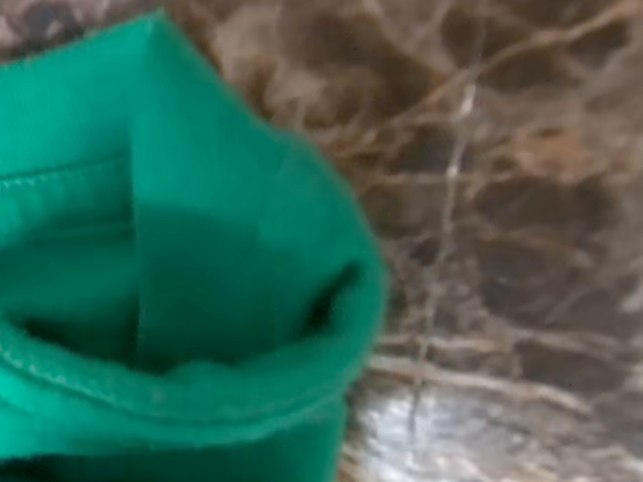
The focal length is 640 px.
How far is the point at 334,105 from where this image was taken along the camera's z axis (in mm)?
86

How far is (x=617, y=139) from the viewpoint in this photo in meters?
0.08

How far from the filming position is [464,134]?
0.09 meters

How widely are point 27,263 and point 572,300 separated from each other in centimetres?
7.4

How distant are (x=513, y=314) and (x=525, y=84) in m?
0.03

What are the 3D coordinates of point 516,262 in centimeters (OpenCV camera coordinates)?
(2.2, 0.3, 9.2)

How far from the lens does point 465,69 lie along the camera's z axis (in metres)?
0.08

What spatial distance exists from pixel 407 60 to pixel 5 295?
64 mm

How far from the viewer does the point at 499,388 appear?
0.329 ft

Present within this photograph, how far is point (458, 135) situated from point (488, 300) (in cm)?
2.1

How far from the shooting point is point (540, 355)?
9.7 cm

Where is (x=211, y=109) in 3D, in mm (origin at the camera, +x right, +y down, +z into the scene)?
(-14, -15, 82)

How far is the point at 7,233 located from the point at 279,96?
0.152 feet

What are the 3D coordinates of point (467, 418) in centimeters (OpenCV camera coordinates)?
(1.9, 2.4, 10.3)

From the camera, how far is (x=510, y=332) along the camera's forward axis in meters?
0.10

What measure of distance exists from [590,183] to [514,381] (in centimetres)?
2.7

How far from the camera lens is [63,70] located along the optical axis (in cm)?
8.3

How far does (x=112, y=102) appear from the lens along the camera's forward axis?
0.08m
